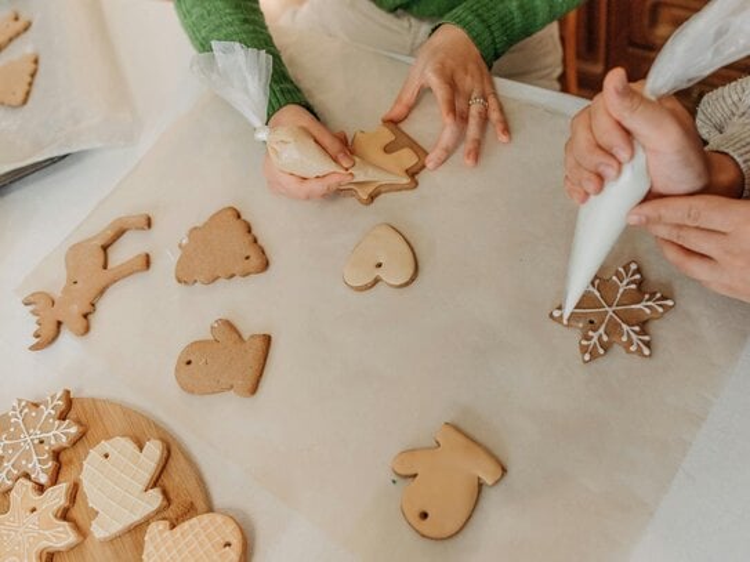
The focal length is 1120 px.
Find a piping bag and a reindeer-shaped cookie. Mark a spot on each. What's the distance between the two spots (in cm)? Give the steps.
Piping bag: pixel (252, 102), depth: about 96.4 cm
Reindeer-shaped cookie: pixel (84, 282), depth: about 95.6 cm
Difference across the image: about 21.0 cm
Depth difference = 96.4 - 95.6 = 0.8 cm
Total distance = sqrt(difference across the image^2 + depth difference^2) = sqrt(21.0^2 + 0.8^2) = 21.0 cm
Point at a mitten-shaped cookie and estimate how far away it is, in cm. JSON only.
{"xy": [445, 482], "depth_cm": 79.4}
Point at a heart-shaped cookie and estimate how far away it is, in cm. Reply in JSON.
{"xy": [381, 260], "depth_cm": 89.4}
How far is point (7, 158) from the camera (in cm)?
104.7
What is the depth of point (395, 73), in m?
1.020
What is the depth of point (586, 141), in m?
0.778
